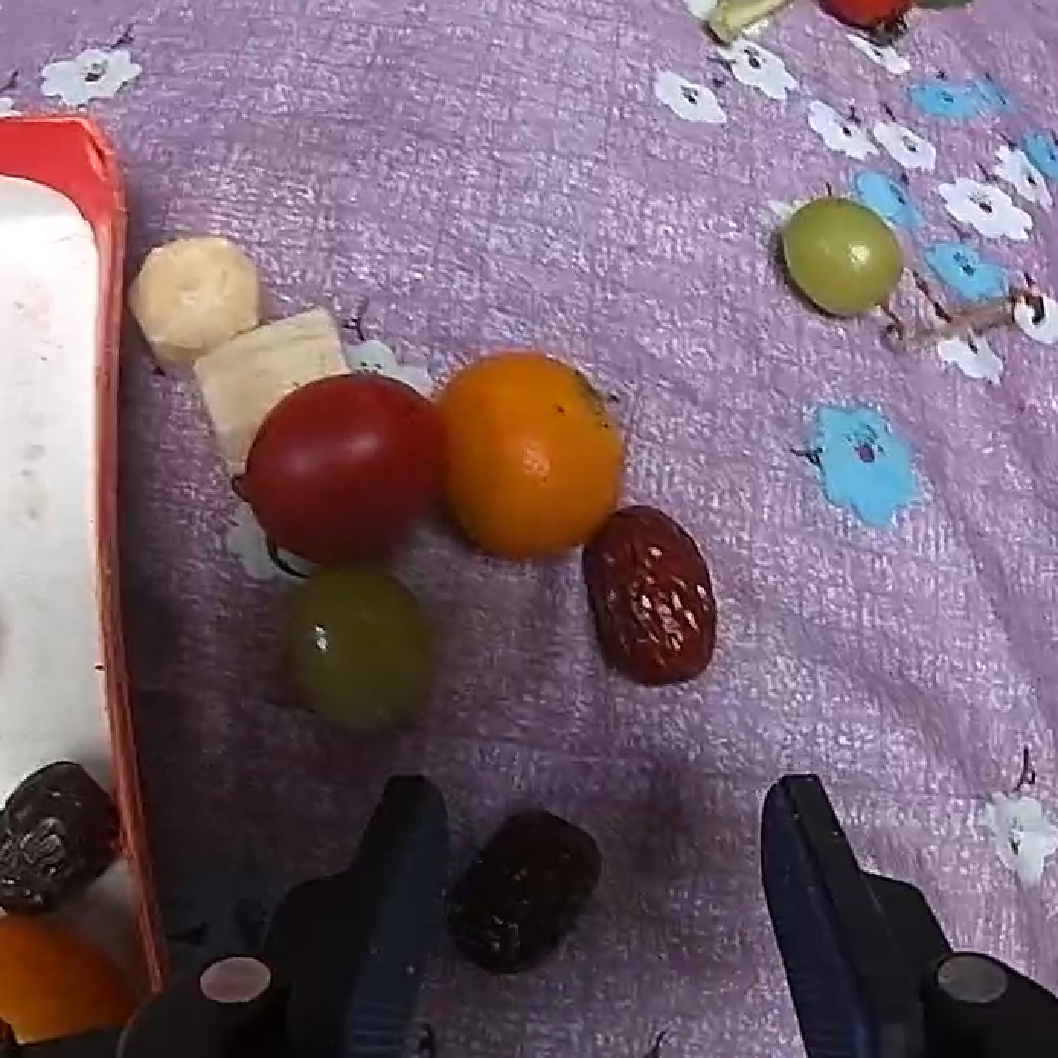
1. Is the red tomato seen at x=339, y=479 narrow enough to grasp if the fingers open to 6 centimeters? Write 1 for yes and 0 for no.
1
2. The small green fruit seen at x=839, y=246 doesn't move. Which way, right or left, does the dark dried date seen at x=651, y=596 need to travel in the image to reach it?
right
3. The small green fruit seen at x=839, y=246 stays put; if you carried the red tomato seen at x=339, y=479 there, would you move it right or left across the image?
right
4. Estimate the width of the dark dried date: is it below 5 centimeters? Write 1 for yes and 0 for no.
1
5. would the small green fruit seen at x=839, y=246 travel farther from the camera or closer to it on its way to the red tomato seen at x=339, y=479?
closer
